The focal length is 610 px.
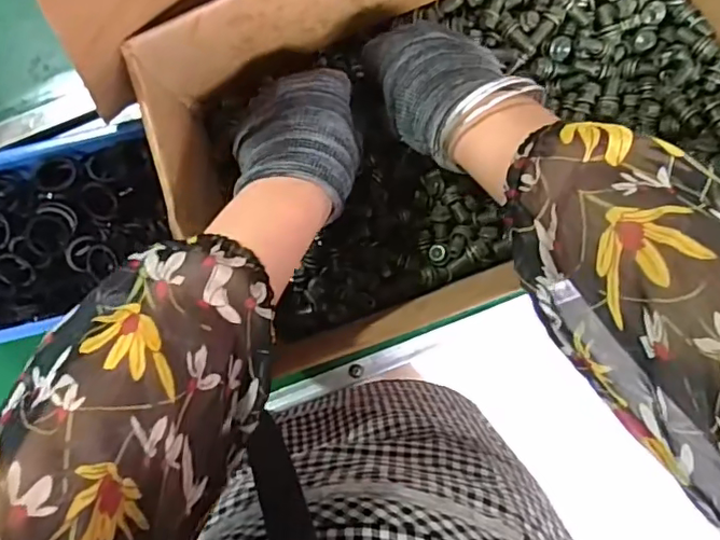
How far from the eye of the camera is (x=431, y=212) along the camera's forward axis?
17.62 inches

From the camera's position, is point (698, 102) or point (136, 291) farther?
point (698, 102)

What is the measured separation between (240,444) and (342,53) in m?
0.313

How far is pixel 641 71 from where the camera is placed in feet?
1.472

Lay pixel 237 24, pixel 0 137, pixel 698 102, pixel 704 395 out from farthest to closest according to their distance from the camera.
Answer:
pixel 0 137, pixel 698 102, pixel 237 24, pixel 704 395

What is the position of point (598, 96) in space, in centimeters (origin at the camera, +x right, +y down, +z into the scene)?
(16.7, -12.3, 43.6)

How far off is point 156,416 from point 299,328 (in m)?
0.201

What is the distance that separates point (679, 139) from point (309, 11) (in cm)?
27.1

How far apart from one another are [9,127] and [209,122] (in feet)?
0.582

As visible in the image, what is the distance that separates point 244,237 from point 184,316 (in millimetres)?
69

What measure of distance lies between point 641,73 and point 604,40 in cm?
3.7

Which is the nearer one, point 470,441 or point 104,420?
point 104,420

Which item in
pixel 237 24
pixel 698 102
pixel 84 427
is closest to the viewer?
pixel 84 427

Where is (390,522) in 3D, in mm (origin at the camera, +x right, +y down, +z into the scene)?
(16, 143, 352)

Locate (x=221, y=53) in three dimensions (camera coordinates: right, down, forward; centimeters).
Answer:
(-9.0, -14.0, 38.6)

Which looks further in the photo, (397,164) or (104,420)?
(397,164)

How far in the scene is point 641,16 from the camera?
446 millimetres

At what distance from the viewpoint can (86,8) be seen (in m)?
0.287

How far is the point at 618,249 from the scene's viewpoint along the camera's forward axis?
0.276m

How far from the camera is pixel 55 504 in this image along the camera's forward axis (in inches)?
8.06

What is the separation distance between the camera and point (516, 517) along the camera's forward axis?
0.410m

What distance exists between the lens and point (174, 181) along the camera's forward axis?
35.1 centimetres

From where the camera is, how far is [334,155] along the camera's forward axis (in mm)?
355
